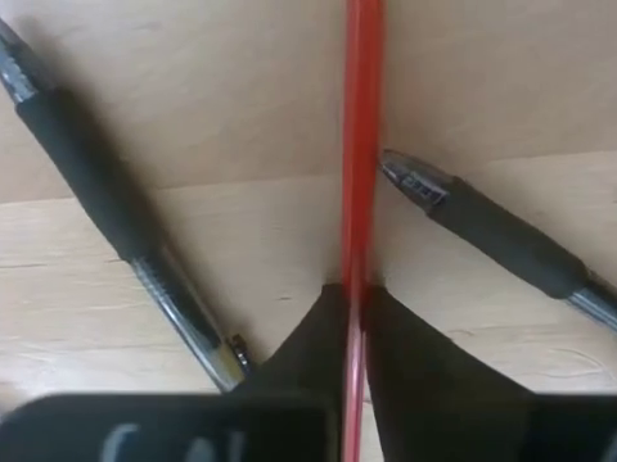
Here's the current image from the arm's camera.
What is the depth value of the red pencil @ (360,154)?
9.0 cm, roughly.
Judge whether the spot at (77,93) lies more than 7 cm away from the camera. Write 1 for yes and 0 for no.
1
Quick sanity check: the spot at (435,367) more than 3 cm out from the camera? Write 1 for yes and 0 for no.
1
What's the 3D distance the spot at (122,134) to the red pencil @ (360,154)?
It comes to 5.3 cm.
